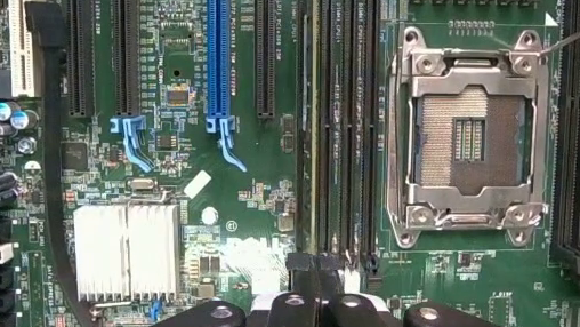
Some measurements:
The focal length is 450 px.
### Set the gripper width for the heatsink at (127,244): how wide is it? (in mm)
about 45 mm

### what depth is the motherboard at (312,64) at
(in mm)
about 205 mm

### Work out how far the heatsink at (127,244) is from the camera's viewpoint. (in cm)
about 20.1 cm

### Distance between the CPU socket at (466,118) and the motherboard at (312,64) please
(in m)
about 0.076 m

